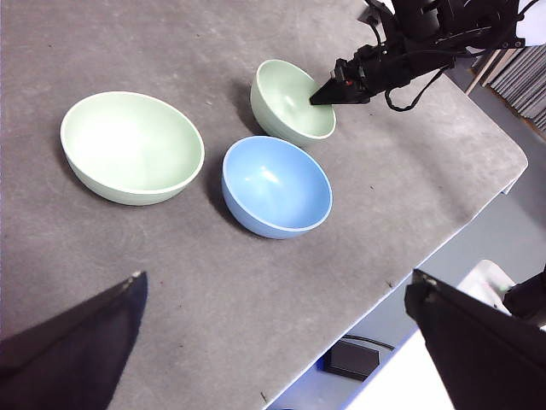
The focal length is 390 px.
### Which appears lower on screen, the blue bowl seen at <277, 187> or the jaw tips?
the jaw tips

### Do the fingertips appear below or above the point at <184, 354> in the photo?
above

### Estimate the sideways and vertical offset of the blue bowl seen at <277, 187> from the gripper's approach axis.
0.1 inches to the left, then 3.2 inches down

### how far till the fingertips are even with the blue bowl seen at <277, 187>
14.2 inches

